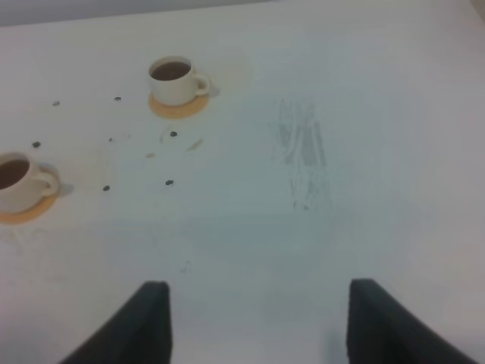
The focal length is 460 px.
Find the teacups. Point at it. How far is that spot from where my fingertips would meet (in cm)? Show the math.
Where the fingertips would meet: pixel (254, 298), depth ≈ 12.0 cm
Teacups: pixel (19, 183), depth ≈ 43.6 cm
Forward = object depth − fingertip depth = 43.6 − 12.0 = 31.6 cm
Right of the fingertips ≈ -21.3 cm
Down from the fingertips ≈ -3.0 cm
Straight-line distance = √(forward² + right² + down²) = √(31.6² + (-21.3)² + (-3.0)²) = 38.2 cm
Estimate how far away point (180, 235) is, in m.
0.433
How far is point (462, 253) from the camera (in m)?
0.397
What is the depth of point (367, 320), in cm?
10.2
